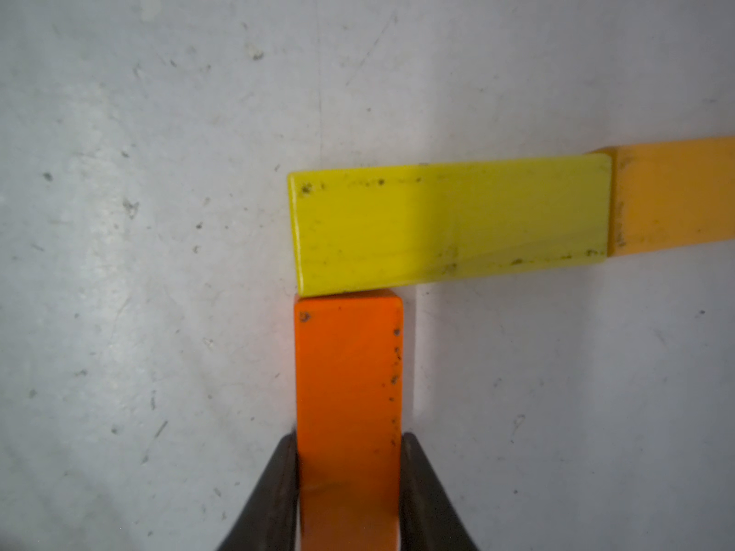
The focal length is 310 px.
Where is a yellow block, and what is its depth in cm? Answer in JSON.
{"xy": [449, 228], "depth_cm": 8.0}
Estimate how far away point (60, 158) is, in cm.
7.5
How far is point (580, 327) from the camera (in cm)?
10.7
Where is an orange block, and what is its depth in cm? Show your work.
Location: (349, 381)
Edge pixels: (296, 420), (401, 420)
Size in pixels = 401 - 296 = 105 px
True size ≈ 2.8 cm
Distance from the camera = focal length * true size / size in pixels = 310 * 2.8 / 105 = 8.3 cm
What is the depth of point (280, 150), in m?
0.083
